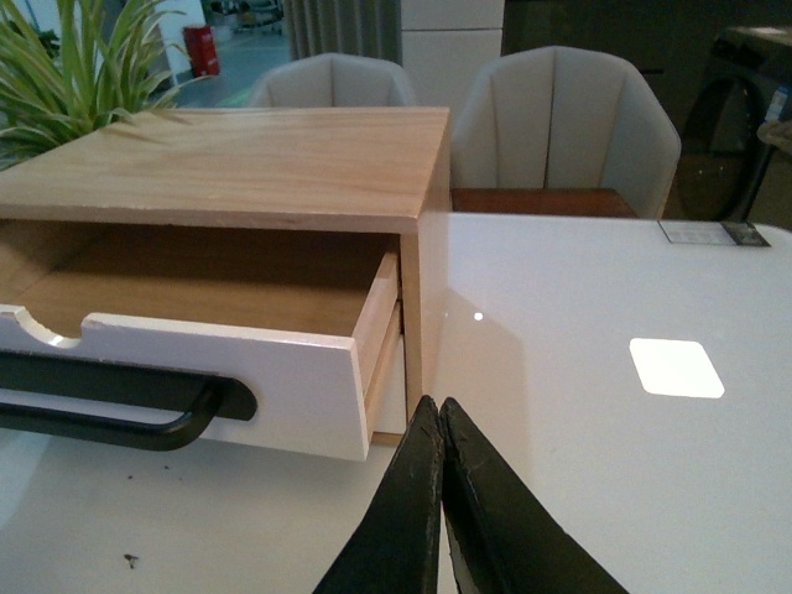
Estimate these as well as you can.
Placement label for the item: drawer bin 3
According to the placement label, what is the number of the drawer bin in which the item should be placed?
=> The item should be placed in drawer bin 3.
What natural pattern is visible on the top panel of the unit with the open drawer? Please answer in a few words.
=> A light wood grain
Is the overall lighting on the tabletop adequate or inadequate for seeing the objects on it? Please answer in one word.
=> Adequate
How far would my fingertips travel in a straight line to get to the handle at column 125, row 401? A rough figure will do.
=> ~0.22 m.
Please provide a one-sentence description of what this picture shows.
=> A small wooden cabinet with an open drawer and a black handle stands on a white table, with the dark gripper in the foreground and pale chairs and a green plant in the background.
